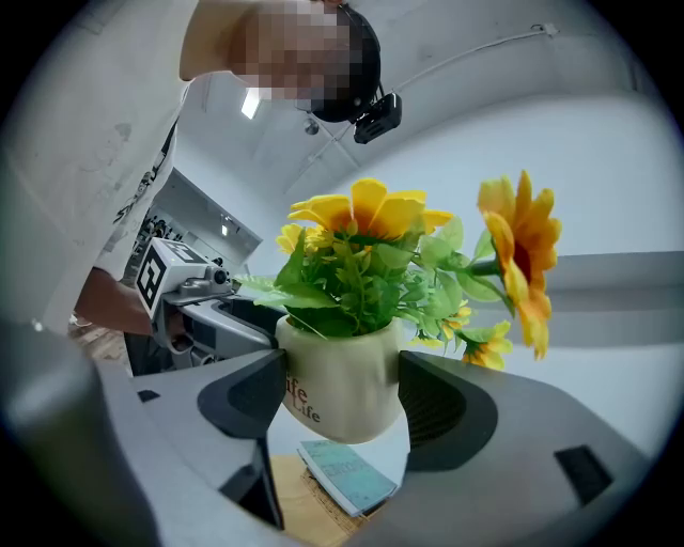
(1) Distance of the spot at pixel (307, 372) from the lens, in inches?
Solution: Its depth is about 3.2in.
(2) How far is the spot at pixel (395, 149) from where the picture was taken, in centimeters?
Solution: Roughly 133.1cm.
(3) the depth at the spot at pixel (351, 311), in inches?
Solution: That's 3.6in.
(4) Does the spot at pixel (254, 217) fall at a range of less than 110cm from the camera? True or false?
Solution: false
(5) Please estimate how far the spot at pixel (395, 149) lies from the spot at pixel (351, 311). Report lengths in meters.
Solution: About 1.819m apart.
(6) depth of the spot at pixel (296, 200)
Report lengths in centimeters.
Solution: Depth: 274.3cm.
